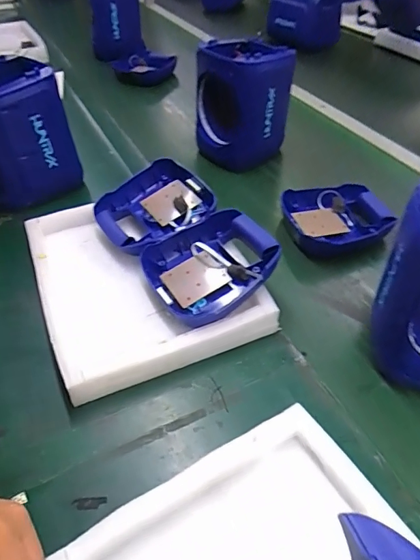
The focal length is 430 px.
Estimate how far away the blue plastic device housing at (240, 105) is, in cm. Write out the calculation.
Edge pixels: (246, 39), (246, 171)
Physical size ~ 28.4 cm
Size in the image = 171 - 39 = 132 px
Depth = focal length * physical size / size in the image = 430 * 28.4 / 132 = 92.5 cm
